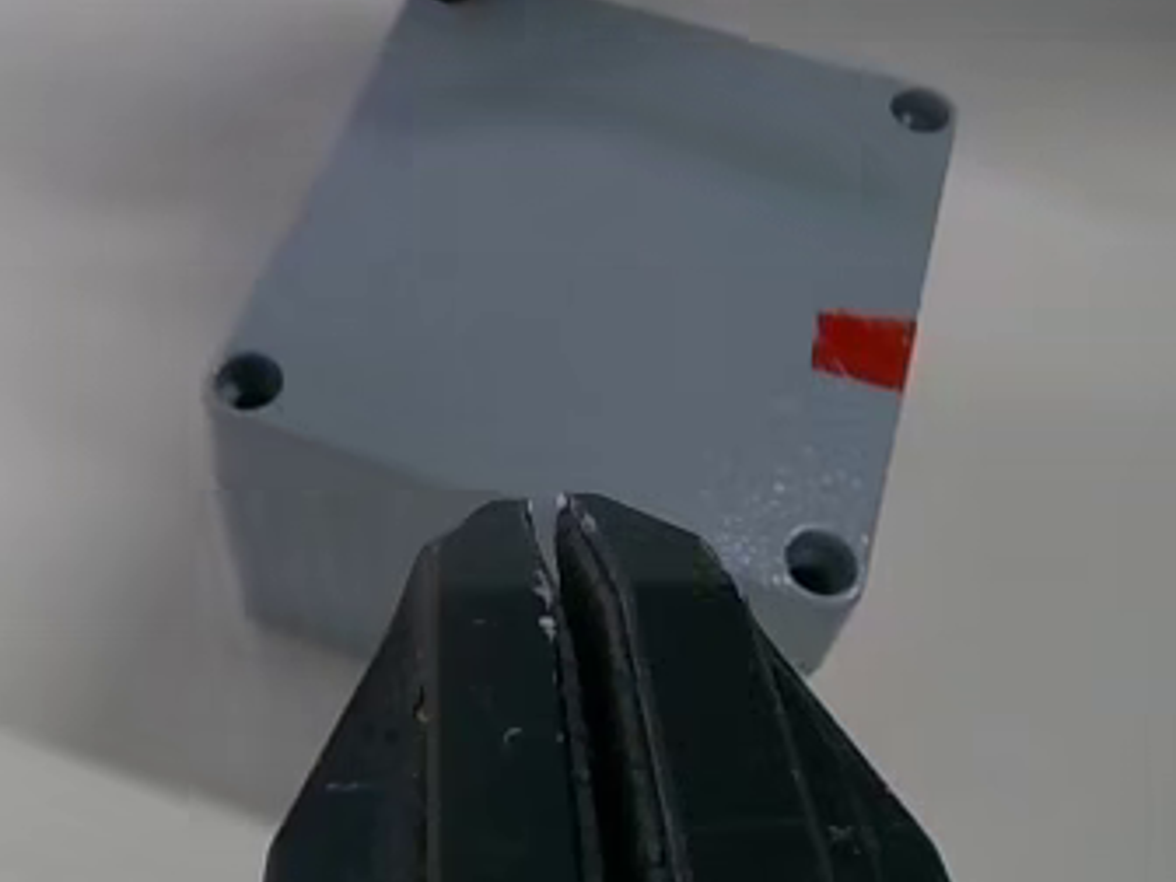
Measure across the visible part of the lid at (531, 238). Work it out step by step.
Actual span ≈ 6.8 cm
Endpoints: (326, 164), (906, 373)
Apparent span = √((906 − 326)² + (373 − 164)²) = 617 px
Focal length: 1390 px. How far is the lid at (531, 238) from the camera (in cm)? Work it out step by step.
Distance from the camera = focal length × actual span / apparent span = 1390 × 6.8 / 617 = 15.3 cm
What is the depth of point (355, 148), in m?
0.160
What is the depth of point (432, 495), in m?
0.138
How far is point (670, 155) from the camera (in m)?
0.161
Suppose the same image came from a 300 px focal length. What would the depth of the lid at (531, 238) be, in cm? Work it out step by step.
Distance from the camera = focal length × actual span / apparent span = 300 × 6.8 / 617 = 3.3 cm
